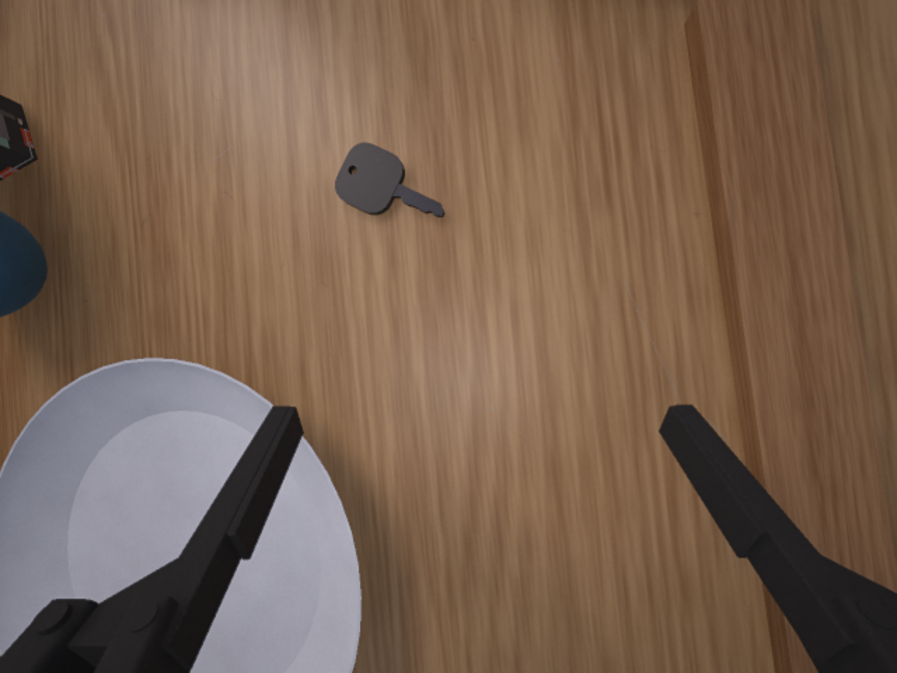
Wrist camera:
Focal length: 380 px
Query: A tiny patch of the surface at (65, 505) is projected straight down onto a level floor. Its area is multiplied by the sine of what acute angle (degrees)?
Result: 63
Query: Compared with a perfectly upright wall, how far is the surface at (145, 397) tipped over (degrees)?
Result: 60
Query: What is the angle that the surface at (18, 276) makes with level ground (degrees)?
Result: 77
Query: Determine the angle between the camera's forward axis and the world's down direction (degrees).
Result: 10
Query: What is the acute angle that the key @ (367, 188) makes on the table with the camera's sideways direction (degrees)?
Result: 28
